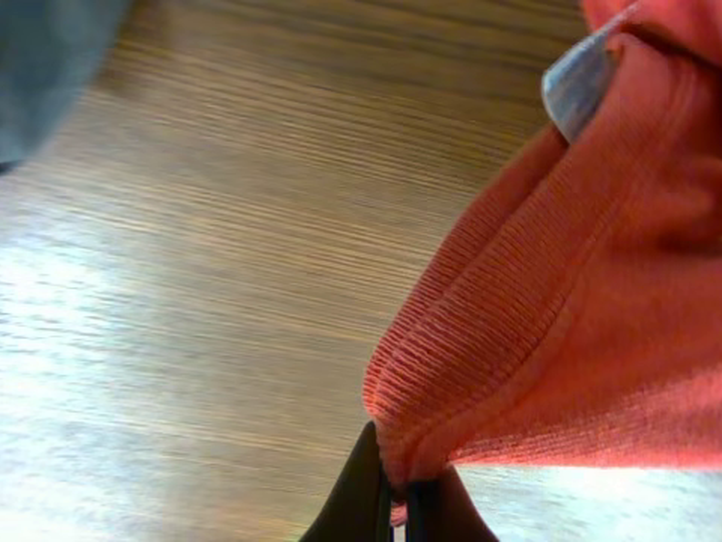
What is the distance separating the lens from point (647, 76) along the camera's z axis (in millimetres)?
145

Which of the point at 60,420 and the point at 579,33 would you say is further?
the point at 60,420

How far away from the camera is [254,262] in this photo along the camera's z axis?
0.193 metres

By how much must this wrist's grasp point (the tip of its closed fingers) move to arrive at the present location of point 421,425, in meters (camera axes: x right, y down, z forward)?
(0.003, -0.006, -0.008)

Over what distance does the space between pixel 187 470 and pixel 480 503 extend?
0.482ft

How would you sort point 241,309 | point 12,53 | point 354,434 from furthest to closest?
point 354,434 → point 241,309 → point 12,53

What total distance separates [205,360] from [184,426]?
41mm

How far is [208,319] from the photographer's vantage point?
20.6cm

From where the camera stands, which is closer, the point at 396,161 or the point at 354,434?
the point at 396,161

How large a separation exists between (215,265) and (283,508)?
5.38 inches

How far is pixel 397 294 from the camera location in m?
0.195

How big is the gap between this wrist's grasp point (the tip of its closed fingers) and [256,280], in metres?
0.117

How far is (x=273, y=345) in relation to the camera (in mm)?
210

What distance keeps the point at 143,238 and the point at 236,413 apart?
0.088 metres

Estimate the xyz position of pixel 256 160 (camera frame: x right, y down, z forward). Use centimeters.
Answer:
(-3.6, -3.9, 17.6)

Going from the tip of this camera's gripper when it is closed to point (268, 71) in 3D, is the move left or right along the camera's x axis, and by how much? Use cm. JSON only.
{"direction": "left", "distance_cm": 3.8}

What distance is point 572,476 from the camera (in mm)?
233

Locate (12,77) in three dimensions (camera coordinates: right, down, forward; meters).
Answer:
(-0.092, -0.051, 0.137)

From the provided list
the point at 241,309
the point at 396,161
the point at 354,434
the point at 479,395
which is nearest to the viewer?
the point at 479,395

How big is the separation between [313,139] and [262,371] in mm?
102

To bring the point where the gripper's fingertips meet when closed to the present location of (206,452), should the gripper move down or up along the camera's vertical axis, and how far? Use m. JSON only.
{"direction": "down", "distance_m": 0.052}

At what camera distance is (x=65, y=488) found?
25.4 cm

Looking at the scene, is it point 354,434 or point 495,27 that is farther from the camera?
point 354,434

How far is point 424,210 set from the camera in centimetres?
17.9

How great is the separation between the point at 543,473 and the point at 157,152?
22.2 cm

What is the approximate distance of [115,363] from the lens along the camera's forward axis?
21.8 cm

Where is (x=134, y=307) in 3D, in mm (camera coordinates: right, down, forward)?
(-91, 15, 206)
